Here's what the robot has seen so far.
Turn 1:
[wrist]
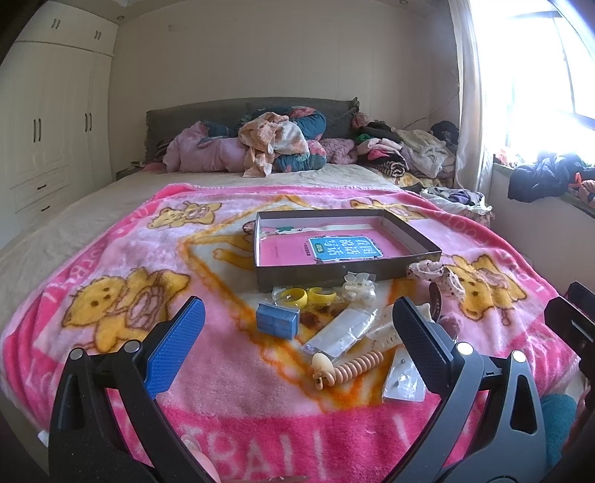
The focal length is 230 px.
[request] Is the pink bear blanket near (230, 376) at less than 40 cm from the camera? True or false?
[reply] True.
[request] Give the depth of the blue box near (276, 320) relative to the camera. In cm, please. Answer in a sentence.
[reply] Seen from the camera, the blue box near (276, 320) lies at a depth of 22.0 cm.
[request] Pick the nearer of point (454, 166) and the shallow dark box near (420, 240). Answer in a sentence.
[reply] Between point (454, 166) and the shallow dark box near (420, 240), the one that comes first in depth is the shallow dark box near (420, 240).
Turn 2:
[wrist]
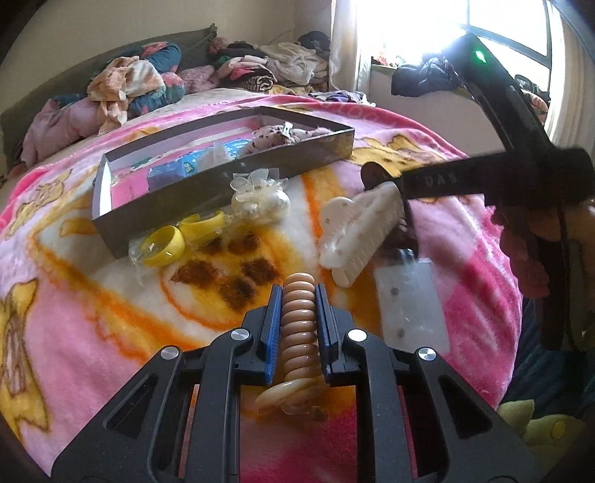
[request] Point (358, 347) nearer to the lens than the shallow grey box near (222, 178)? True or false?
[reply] True.
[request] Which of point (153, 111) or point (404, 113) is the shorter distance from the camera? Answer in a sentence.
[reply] From the camera's viewpoint, the closer of point (153, 111) and point (404, 113) is point (153, 111).
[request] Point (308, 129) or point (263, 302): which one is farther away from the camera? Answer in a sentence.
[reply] Comparing point (308, 129) with point (263, 302), the object at greater depth is point (308, 129).
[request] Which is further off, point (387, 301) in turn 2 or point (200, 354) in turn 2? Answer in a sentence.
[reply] For point (387, 301) in turn 2 versus point (200, 354) in turn 2, the deeper object is point (387, 301) in turn 2.
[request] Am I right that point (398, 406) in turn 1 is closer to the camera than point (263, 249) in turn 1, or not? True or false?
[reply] True.
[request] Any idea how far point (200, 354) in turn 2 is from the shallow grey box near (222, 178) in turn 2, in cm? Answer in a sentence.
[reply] In the real scene, point (200, 354) in turn 2 and the shallow grey box near (222, 178) in turn 2 are separated by 14.5 cm, point to point.
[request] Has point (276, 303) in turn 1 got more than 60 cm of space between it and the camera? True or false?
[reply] False.
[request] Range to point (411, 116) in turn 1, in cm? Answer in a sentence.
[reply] The estimated depth of point (411, 116) in turn 1 from the camera is 211.1 cm.
